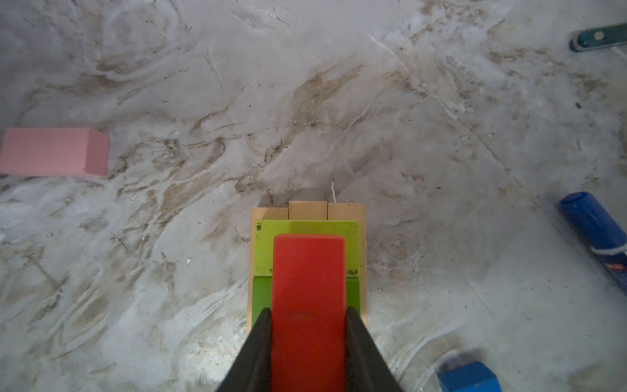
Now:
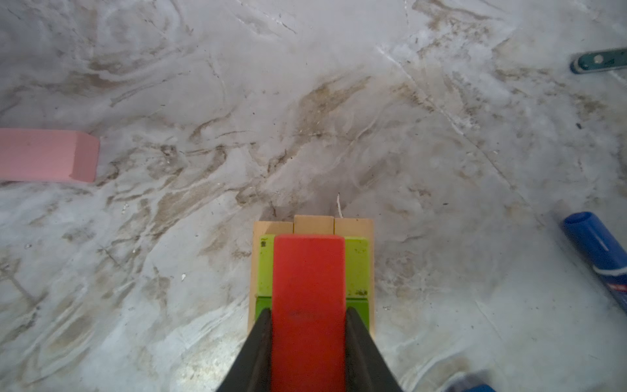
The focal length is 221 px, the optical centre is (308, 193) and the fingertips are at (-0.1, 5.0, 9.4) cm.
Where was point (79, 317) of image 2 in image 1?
[96, 299]
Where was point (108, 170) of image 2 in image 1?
[117, 164]
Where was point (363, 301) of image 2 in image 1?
[354, 279]
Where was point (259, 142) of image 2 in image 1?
[256, 133]
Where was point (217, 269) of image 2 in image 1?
[218, 253]
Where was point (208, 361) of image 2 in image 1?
[213, 338]
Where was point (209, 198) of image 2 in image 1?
[210, 188]
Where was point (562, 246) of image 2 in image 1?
[558, 227]
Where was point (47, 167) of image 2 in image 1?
[63, 162]
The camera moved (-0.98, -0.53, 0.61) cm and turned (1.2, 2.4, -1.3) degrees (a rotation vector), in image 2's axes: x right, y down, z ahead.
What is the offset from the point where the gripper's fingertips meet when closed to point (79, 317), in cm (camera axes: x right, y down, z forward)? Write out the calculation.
Match in image 1: (96, 299)
Lens distortion: small
Corrected for the turn = (96, 299) rotated by (-1.2, -2.4, 1.3) degrees = (72, 304)
Parallax in y = 304 - 317 = -13 px
Pixels from centre = 304 - 193 = 111 px
Depth = (focal length · move down - pixels from centre · move ahead) / parallax = (221 · (-0.53) - 111 · 0.61) / (-13) = (-117.13 - 67.71) / (-13) = -184.84 / (-13) = 14.2 cm
Right of the camera ≈ -14.8 cm
Down from the camera ≈ 7.5 cm
Offset = (right, down, depth) - fingertips = (-14.8, 7.5, 14.2) - (-0.1, 5.0, 9.4) = (-14.7, 2.5, 4.8) cm
Is that point where the fingertips would close? no
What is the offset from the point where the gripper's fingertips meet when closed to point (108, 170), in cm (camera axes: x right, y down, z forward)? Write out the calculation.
Match in image 1: (117, 164)
Lens distortion: small
Corrected for the turn = (117, 164) rotated by (-1.2, -2.4, 1.3) degrees = (101, 163)
Parallax in x = 101 - 108 = -7 px, too small to triangulate
Depth ≈ 15.1 cm
Right of the camera = (x - centre x) · depth / focal length = (108 - 308) · 15.1 / 221 = -13.7 cm
Down from the camera = (y - centre y) · depth / focal length = (170 - 193) · 15.1 / 221 = -1.6 cm
Offset = (right, down, depth) - fingertips = (-13.7, -1.6, 15.1) - (-0.1, 5.0, 9.4) = (-13.6, -6.6, 5.7) cm
Is that point where the fingertips would close? no
